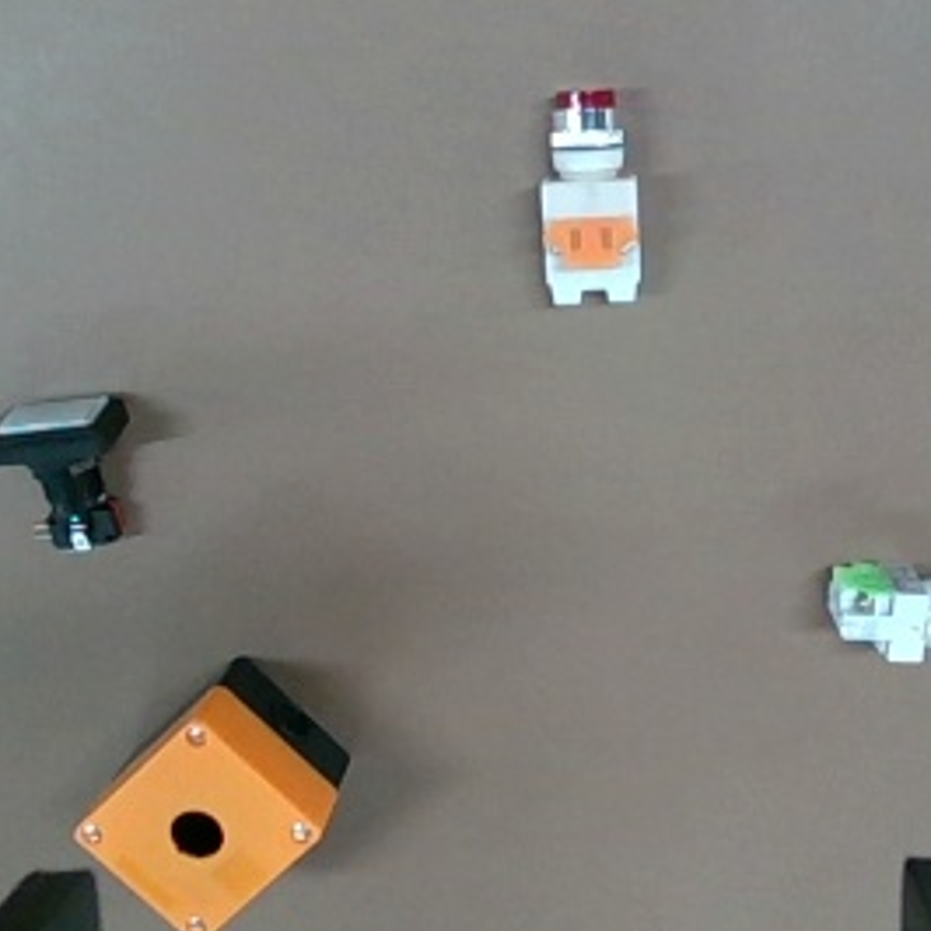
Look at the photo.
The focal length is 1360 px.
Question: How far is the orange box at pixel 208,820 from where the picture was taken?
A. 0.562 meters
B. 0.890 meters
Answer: A

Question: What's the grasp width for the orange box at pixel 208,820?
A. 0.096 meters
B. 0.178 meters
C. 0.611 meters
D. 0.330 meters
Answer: A

